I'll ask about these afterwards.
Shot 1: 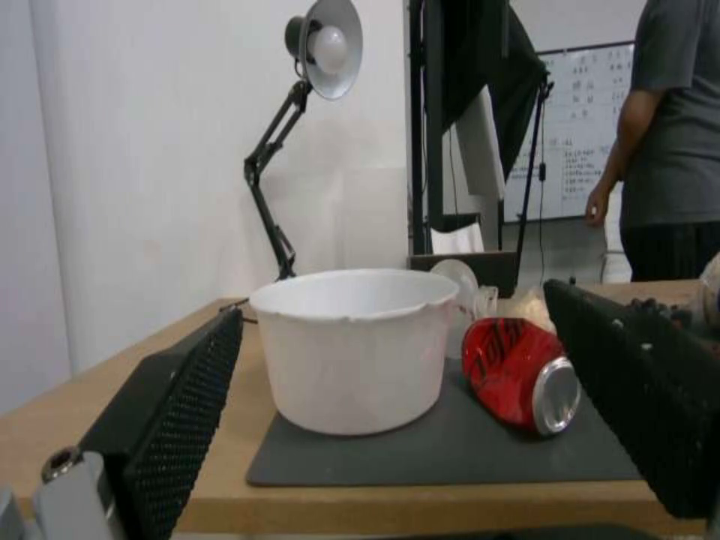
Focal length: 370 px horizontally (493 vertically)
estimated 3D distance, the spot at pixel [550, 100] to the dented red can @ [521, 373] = 265.2 cm
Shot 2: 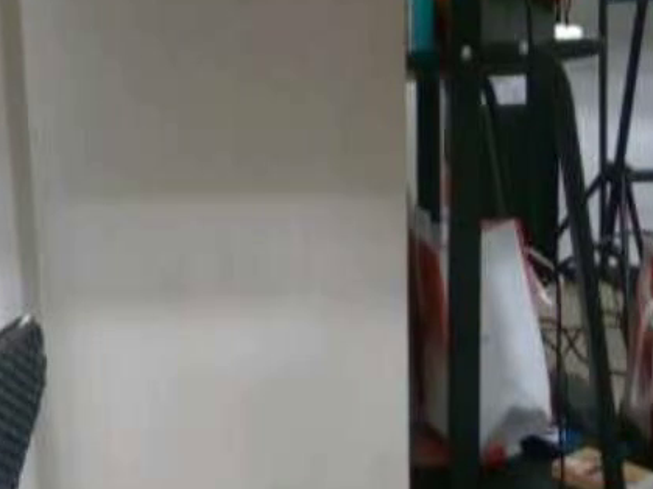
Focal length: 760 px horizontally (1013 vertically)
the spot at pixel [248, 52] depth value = 86.2 cm
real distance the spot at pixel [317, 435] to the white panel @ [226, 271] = 18.1 cm
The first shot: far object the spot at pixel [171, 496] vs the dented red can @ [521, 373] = the dented red can @ [521, 373]
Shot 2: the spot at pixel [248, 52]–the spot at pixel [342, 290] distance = 23.1 cm
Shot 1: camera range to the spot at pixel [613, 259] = 216.4 cm
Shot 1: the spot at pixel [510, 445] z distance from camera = 30.4 cm
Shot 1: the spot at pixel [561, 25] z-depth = 247.5 cm
